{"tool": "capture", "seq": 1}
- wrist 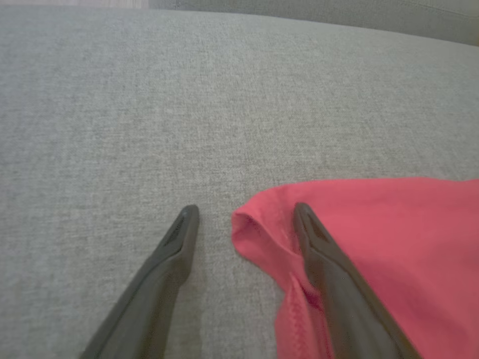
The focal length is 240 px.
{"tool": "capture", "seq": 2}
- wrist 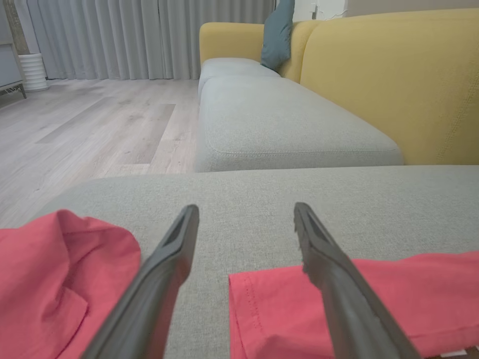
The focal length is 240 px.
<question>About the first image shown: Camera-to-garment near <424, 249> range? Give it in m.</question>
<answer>0.100 metres</answer>
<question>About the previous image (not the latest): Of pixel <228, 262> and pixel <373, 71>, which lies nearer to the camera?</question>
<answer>pixel <228, 262></answer>
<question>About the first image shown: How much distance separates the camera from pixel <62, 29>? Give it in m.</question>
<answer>0.157 metres</answer>
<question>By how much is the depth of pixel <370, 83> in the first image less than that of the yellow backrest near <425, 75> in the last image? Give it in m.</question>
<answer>0.463 metres</answer>
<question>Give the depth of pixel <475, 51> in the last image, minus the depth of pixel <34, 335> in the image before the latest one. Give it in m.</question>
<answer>0.434 metres</answer>
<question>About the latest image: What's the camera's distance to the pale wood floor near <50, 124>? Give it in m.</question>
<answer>1.703 metres</answer>
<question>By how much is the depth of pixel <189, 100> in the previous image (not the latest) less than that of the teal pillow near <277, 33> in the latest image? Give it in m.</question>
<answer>1.552 metres</answer>
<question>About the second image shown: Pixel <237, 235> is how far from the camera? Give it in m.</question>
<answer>0.276 metres</answer>
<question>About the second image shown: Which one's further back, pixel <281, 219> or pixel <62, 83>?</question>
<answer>pixel <62, 83></answer>
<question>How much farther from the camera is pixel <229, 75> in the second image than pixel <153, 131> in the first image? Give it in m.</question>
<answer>1.299 metres</answer>
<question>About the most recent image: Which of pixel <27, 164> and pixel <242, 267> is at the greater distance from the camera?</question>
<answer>pixel <27, 164></answer>
